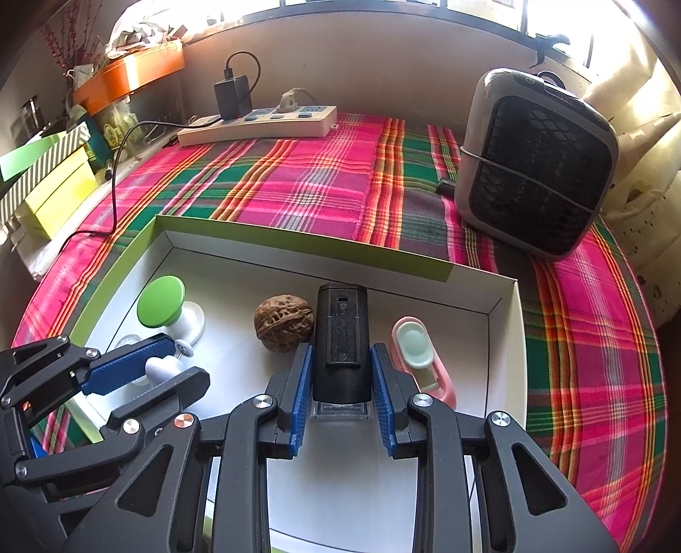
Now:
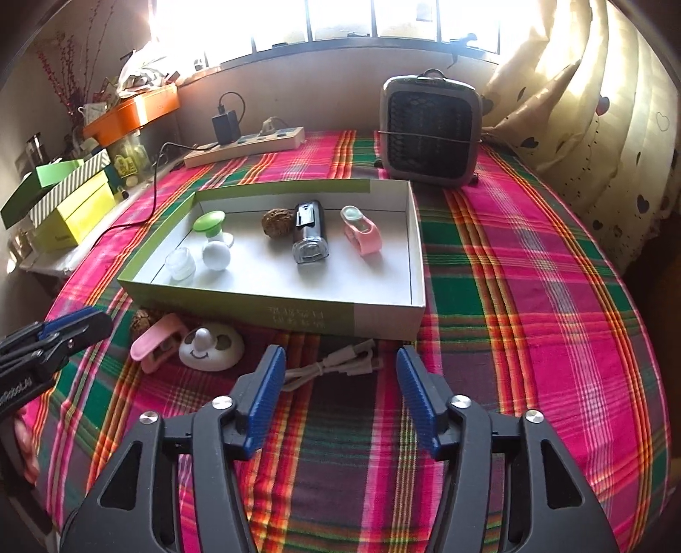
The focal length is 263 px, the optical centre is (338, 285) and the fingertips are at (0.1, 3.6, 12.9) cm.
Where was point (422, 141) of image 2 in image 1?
[526, 187]
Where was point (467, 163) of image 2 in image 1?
[579, 236]
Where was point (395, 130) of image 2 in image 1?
[493, 158]
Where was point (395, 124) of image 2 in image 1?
[495, 147]
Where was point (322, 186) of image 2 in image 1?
[368, 254]
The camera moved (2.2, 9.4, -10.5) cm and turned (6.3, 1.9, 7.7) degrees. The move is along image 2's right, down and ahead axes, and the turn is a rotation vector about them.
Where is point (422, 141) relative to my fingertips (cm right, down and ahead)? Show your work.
Same point in image 1: (526, 187)
Lens distortion: too large to triangulate
Depth ≈ 24.9 cm
Right of the camera ≈ 9.4 cm
Down from the camera ≈ -16.0 cm
From the fingertips = (right, down, depth) - fingertips = (9.4, -16.0, 24.9) - (0.1, 3.6, 12.9) = (9.3, -19.6, 12.0) cm
Between the fingers? no
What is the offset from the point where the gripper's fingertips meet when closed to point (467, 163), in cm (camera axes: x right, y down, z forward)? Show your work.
Same point in image 1: (579, 236)
Lens distortion: too large to triangulate
Depth ≈ 24.4 cm
Right of the camera ≈ 14.4 cm
Down from the camera ≈ -13.7 cm
From the fingertips = (right, down, depth) - fingertips = (14.4, -13.7, 24.4) - (0.1, 3.6, 12.9) = (14.3, -17.3, 11.5) cm
Between the fingers? no
